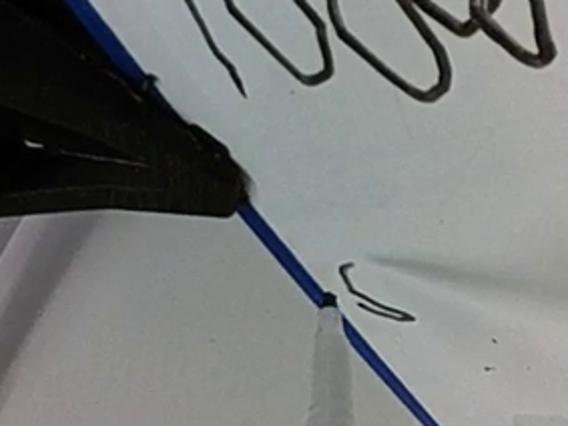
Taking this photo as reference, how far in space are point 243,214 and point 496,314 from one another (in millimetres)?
62

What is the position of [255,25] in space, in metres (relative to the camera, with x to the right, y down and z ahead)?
(-0.005, -0.030, 0.109)

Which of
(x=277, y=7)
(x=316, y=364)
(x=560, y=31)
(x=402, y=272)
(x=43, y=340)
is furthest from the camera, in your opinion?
(x=43, y=340)

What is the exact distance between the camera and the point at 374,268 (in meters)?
0.150

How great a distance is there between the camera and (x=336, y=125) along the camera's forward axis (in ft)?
0.389

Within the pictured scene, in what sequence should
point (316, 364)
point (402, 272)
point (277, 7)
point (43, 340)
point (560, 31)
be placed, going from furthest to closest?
point (43, 340), point (402, 272), point (316, 364), point (277, 7), point (560, 31)

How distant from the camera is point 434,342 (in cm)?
16.4

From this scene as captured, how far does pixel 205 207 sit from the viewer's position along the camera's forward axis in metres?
0.153

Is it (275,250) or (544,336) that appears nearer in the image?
(544,336)

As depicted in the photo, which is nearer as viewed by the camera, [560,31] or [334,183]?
[560,31]

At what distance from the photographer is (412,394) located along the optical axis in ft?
0.651

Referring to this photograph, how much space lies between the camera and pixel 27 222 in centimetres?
63.5

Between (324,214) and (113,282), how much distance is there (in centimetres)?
34.7

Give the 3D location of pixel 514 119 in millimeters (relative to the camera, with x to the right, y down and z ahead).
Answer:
(33, -13, 95)

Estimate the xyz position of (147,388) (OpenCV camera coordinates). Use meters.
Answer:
(-0.078, 0.100, 0.382)

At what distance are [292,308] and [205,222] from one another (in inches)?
4.31

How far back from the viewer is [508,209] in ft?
0.365

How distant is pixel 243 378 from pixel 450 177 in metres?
0.241

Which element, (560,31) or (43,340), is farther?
(43,340)

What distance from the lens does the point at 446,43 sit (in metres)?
0.091

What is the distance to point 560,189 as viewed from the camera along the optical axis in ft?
0.331

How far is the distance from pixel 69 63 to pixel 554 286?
0.104 m

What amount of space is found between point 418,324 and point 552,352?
0.110ft
